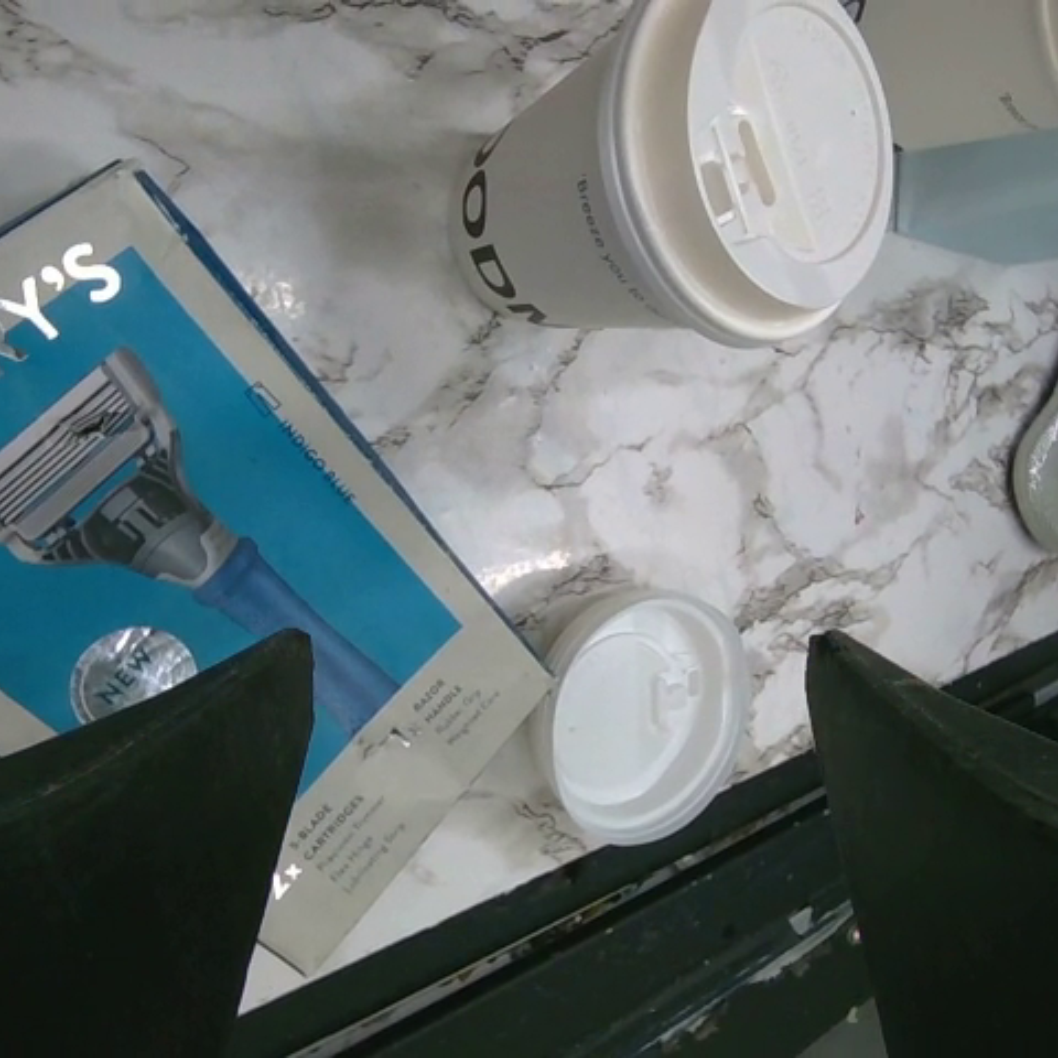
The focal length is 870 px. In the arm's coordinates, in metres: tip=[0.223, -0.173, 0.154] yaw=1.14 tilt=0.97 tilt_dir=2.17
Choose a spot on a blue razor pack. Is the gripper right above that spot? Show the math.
Blue razor pack: pixel (133, 490)
Going straight down, the gripper lands at: (329, 579)
Gap right in the picture ≈ -0.048 m
Gap up in the picture ≈ 0.025 m
Picture right, in the arm's axes = (cos(yaw), sin(yaw)) = (cos(1.14), sin(1.14)) = (0.418, 0.909)
Picture up, in the arm's axes = (-sin(yaw), cos(yaw)) = (-0.909, 0.418)
Move = gap right × picture right + gap up × picture up = -0.048 × (0.418, 0.909) + 0.025 × (-0.909, 0.418) = (-0.043, -0.033) m
New position = tip + move = (0.223, -0.173) + (-0.043, -0.033) = (0.180, -0.206) m
Length of the move = √((-0.043)² + (-0.033)²) = 0.054 m
Lined up (within 0.02 m)? 0.054 ≥ 0.02, so no
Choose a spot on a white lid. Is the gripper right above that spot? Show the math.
White lid: pixel (642, 726)
Going straight down, the gripper lands at: (329, 579)
Gap right in the picture ≈ 0.121 m
Gap up in the picture ≈ -0.068 m
Picture right, in the arm's axes = (cos(yaw), sin(yaw)) = (cos(1.14), sin(1.14)) = (0.418, 0.909)
Picture up, in the arm's axes = (-sin(yaw), cos(yaw)) = (-0.909, 0.418)
Move = gap right × picture right + gap up × picture up = 0.121 × (0.418, 0.909) + (-0.068) × (-0.909, 0.418) = (0.112, 0.082) m
New position = tip + move = (0.223, -0.173) + (0.112, 0.082) = (0.335, -0.091) m
Length of the move = √(0.112² + 0.082²) = 0.139 m
Lined up (within 0.02 m)? 0.139 ≥ 0.02, so no
